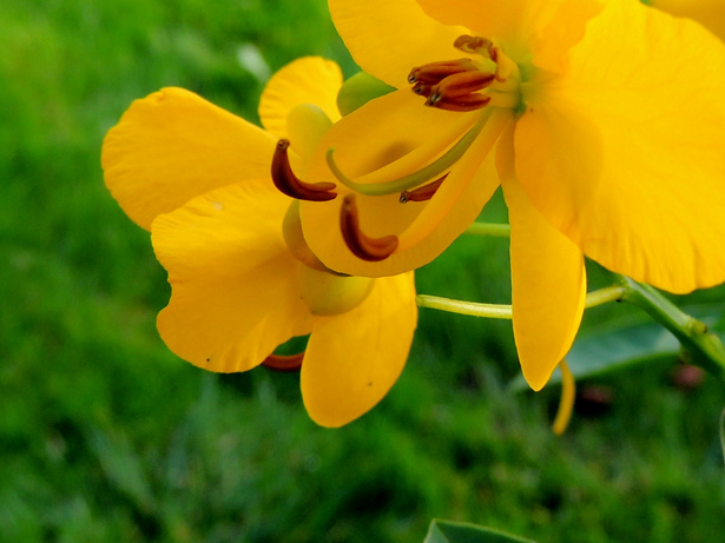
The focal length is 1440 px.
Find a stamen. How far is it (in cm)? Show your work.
Pixel: (417, 173)
Endpoints: (347, 186), (489, 119)
Size in the image = √((489 - 347)² + (186 - 119)²) = 157 px
Actual size ≈ 1.1 cm
Depth = focal length × actual size / size in the image = 1440 × 1.1 / 157 = 10.1 cm
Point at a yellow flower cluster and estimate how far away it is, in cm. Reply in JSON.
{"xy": [453, 95], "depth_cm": 10.2}
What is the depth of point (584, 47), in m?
0.099
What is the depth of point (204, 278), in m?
0.105
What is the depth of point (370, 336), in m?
0.109
